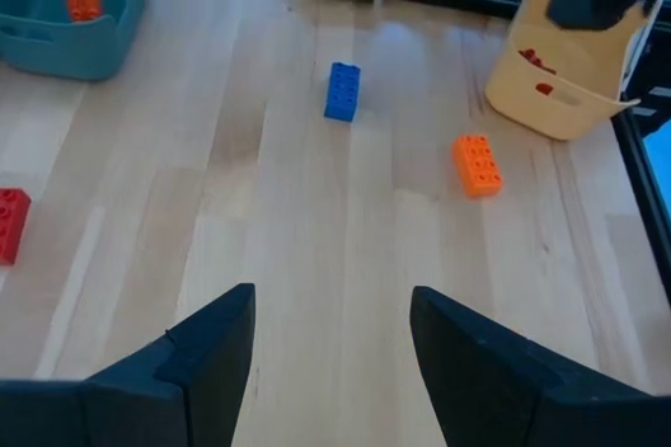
**Question:** Estimate how far the red block located at x=1, y=208 sits to the left or right of the gripper tips.
(A) 258 millimetres to the right (B) 258 millimetres to the left
**Answer:** B

**Question:** whats the distance gripper tips -> the blue block located at x=346, y=74
(A) 404 millimetres (B) 645 millimetres (C) 159 millimetres (D) 253 millimetres
**Answer:** A

**Question:** How much reach is still needed along the approach axis to get level with the red block located at x=1, y=208?
(A) 230 millimetres (B) 449 millimetres
**Answer:** A

